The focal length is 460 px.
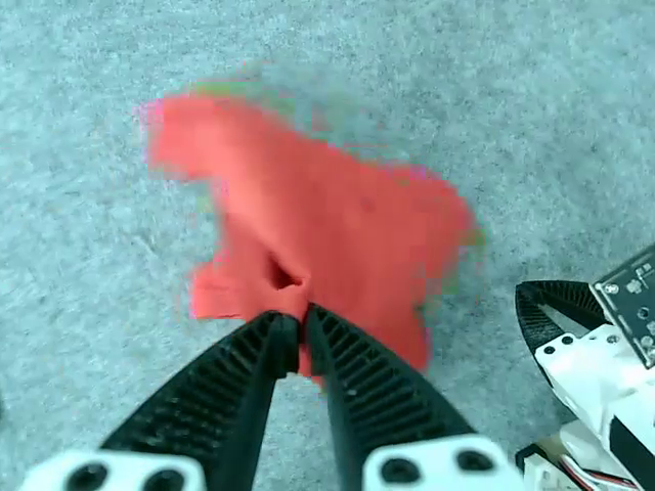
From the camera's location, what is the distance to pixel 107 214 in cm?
31.9

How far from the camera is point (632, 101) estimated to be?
329mm

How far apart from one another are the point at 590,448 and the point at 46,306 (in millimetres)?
351

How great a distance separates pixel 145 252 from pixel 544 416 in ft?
0.939

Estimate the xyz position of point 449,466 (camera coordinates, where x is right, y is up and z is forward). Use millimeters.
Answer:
(21, -35, 73)

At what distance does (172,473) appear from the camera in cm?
7.2

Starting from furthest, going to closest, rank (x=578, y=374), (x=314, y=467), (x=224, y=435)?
(x=314, y=467)
(x=578, y=374)
(x=224, y=435)

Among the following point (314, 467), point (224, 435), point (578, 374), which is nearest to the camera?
point (224, 435)

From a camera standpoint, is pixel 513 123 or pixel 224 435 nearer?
pixel 224 435

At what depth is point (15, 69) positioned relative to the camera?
1.085 feet

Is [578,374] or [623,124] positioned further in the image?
[623,124]

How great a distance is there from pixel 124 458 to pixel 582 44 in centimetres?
38.1

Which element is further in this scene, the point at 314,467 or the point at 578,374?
the point at 314,467

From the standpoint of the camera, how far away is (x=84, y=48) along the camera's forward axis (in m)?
0.333

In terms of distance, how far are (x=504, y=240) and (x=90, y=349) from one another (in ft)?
0.936

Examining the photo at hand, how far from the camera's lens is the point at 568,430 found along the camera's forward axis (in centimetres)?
29.4

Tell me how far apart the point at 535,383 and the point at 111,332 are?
0.282m

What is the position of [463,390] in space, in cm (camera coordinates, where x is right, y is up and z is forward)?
(9.7, -9.9, 30.8)

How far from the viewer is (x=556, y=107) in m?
0.328

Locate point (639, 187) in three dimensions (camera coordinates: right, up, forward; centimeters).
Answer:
(22.4, 3.6, 32.4)

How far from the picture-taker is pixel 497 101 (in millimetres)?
327

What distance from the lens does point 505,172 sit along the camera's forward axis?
1.058 feet

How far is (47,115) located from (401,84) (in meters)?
0.249
